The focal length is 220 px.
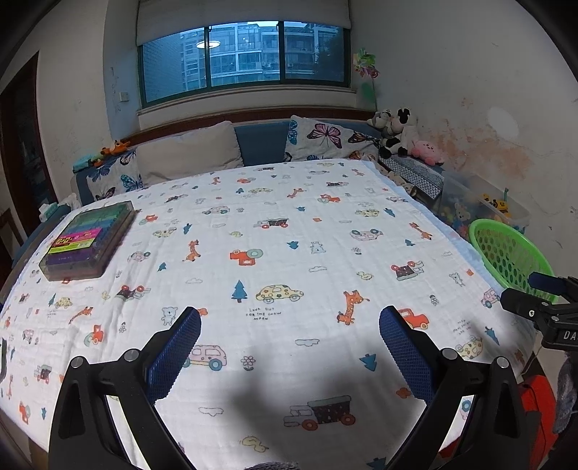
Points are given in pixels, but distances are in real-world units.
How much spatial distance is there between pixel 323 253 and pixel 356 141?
3.879ft

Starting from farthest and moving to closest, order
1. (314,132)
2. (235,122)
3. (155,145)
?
(235,122)
(314,132)
(155,145)

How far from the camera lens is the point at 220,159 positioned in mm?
1102

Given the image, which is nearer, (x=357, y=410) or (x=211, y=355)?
(x=357, y=410)

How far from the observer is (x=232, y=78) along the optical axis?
1583mm

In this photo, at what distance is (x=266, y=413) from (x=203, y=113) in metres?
2.06

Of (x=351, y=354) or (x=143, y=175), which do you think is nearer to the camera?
(x=351, y=354)

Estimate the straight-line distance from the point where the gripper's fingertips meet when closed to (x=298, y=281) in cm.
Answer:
13.2

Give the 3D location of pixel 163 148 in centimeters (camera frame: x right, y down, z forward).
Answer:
(-67.5, -52.8, 99.1)

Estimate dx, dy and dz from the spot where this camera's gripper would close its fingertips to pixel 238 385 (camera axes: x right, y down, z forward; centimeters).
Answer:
(-4.3, 8.6, 3.3)

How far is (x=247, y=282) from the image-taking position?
263mm

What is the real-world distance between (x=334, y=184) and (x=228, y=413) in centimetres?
47.5

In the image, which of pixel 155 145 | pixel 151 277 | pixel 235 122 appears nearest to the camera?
pixel 151 277

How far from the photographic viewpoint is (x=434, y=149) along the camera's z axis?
102.9 cm

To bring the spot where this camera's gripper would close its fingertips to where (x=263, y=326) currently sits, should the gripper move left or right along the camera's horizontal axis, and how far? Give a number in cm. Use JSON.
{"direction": "left", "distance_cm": 2.4}

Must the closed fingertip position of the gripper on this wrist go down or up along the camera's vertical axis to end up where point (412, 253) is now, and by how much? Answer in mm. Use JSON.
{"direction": "up", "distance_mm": 24}

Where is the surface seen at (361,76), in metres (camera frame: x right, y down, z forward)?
(0.537, -1.240, 1.210)

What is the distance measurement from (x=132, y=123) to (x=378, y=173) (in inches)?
76.89

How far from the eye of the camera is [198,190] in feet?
1.62

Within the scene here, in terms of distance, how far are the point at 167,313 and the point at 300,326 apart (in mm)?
153

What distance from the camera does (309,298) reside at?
0.24 m

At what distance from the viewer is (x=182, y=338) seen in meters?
0.09

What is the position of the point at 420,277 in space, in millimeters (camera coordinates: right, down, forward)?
(174, 42, 255)

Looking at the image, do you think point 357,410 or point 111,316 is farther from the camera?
point 111,316

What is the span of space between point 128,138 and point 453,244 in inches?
74.54

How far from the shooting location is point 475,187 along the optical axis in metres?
0.83

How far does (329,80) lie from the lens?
68.52 inches
